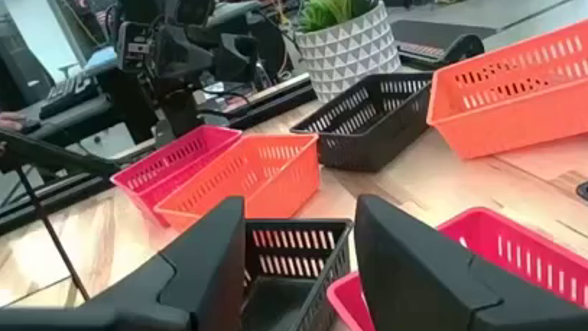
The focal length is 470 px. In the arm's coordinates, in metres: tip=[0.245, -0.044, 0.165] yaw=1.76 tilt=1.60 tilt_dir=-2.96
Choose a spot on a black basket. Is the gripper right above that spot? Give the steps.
Black basket: at (366, 145)
Going straight down, the gripper lands: below the image
Gap right in the image ≈ 0.049 m
Gap up in the image ≈ 0.348 m
Image right, in the arm's axes = (cos(yaw), sin(yaw)) = (cos(1.76), sin(1.76)) = (-0.188, 0.982)
Image up, in the arm's axes = (-sin(yaw), cos(yaw)) = (-0.982, -0.188)
Move = gap right × image right + gap up × image up = 0.049 × (-0.188, 0.982) + 0.348 × (-0.982, -0.188) = (-0.351, -0.017) m
Target = tip + move = (0.245, -0.044) + (-0.351, -0.017) = (-0.106, -0.061) m
Distance to move = √((-0.351)² + (-0.017)²) = 0.351 m
Lined up (within 0.02 m)? 0.351 ≥ 0.02, so no
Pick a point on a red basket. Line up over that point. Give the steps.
Red basket: at (528, 255)
Going straight down, the gripper lands: below the image
Gap right in the image ≈ 0.095 m
Gap up in the image ≈ 0.128 m
Image right, in the arm's axes = (cos(yaw), sin(yaw)) = (cos(1.76), sin(1.76)) = (-0.188, 0.982)
Image up, in the arm's axes = (-sin(yaw), cos(yaw)) = (-0.982, -0.188)
Move = gap right × image right + gap up × image up = 0.095 × (-0.188, 0.982) + 0.128 × (-0.982, -0.188) = (-0.144, 0.069) m
Target = tip + move = (0.245, -0.044) + (-0.144, 0.069) = (0.101, 0.025) m
Distance to move = √((-0.144)² + 0.069²) = 0.160 m
Already lined up (within 0.02 m)? 0.160 ≥ 0.02, so no
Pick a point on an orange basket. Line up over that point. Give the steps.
Orange basket: at (530, 94)
Going straight down, the gripper lands: below the image
Gap right in the image ≈ 0.186 m
Gap up in the image ≈ 0.284 m
Image right, in the arm's axes = (cos(yaw), sin(yaw)) = (cos(1.76), sin(1.76)) = (-0.188, 0.982)
Image up, in the arm's axes = (-sin(yaw), cos(yaw)) = (-0.982, -0.188)
Move = gap right × image right + gap up × image up = 0.186 × (-0.188, 0.982) + 0.284 × (-0.982, -0.188) = (-0.314, 0.129) m
Target = tip + move = (0.245, -0.044) + (-0.314, 0.129) = (-0.069, 0.085) m
Distance to move = √((-0.314)² + 0.129²) = 0.339 m
Already lined up (within 0.02 m)? 0.339 ≥ 0.02, so no
